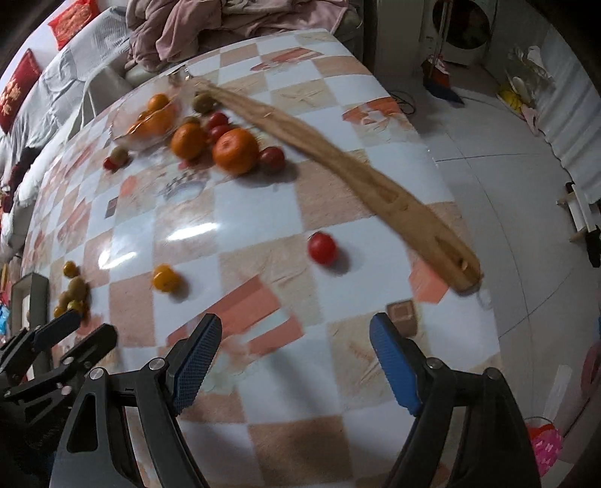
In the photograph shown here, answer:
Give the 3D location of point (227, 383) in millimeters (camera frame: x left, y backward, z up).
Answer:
(46, -138, -88)

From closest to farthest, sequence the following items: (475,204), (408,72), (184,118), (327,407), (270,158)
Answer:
(327,407) < (270,158) < (184,118) < (475,204) < (408,72)

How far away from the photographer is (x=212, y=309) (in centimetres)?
15.5

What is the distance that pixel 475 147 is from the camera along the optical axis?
776mm

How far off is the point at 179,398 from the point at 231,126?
0.235m

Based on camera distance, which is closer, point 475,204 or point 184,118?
point 184,118

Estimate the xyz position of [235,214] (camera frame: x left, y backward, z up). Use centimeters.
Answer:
(4.6, -17.4, 3.3)

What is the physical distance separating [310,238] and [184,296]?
10.3 cm

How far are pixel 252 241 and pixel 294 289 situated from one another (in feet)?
0.152

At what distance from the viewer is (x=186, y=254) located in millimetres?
171

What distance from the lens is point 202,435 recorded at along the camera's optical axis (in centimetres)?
12.7

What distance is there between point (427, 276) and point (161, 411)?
0.161 meters

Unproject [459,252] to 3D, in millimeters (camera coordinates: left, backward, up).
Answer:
(-113, -129, 2)

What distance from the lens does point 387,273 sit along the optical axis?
0.475 feet

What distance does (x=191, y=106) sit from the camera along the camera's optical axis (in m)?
0.211

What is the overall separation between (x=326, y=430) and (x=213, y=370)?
88 mm

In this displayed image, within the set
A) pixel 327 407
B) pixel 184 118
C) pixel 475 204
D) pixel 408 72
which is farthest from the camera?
pixel 408 72

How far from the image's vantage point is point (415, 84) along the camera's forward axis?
0.955m

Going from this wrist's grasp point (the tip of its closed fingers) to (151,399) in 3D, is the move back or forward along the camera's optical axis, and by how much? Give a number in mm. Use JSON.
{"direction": "back", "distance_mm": 77}

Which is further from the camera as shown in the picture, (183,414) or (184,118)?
(184,118)

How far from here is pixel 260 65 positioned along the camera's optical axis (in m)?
0.244

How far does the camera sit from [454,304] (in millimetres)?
129

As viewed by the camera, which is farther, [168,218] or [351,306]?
[168,218]

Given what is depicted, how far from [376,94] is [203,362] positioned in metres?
0.278

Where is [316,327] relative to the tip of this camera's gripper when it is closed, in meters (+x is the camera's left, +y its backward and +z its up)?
(-0.013, -0.013, -0.009)

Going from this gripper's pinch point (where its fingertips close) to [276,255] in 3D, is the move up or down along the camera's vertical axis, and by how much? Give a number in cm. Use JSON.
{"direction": "up", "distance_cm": 3.7}

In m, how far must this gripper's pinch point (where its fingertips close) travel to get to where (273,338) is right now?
0.027
